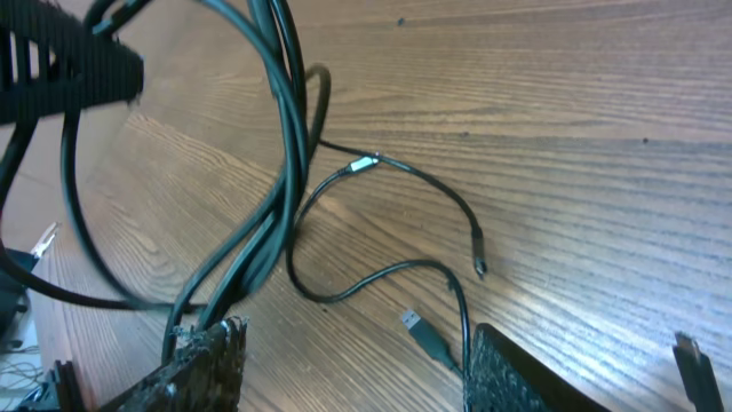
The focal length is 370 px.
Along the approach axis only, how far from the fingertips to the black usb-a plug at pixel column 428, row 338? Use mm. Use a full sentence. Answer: Moving straight along its axis, the tool tip reaches the level of the black usb-a plug at pixel column 428, row 338 after 114 millimeters.
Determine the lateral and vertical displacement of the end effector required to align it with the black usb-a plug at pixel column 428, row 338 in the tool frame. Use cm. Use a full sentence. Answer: To line the gripper up with the black usb-a plug at pixel column 428, row 338 in its own frame, it should move 4.2 centimeters right and 11.1 centimeters down.
